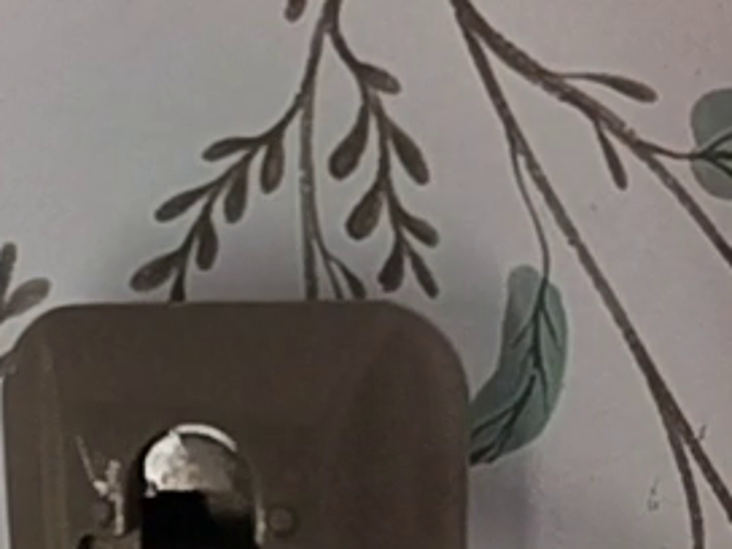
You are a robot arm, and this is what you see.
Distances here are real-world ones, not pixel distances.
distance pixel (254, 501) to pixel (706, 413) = 0.055 meters
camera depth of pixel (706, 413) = 0.102 meters
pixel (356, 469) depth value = 0.082 meters
